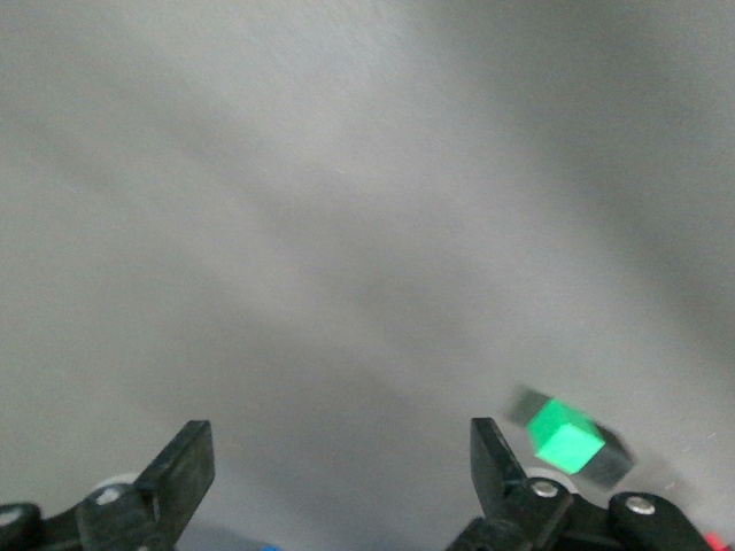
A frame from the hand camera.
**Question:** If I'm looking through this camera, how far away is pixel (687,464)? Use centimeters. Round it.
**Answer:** I'd say 39 centimeters.

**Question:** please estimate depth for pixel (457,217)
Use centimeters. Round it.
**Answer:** I'd say 32 centimeters.

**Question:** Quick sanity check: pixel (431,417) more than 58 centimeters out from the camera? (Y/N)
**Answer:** N

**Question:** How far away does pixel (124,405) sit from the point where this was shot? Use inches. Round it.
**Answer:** The camera is 15 inches from pixel (124,405).

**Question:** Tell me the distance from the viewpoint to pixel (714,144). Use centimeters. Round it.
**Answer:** Estimated at 30 centimeters.

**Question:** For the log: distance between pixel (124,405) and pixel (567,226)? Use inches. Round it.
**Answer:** I get 15 inches.

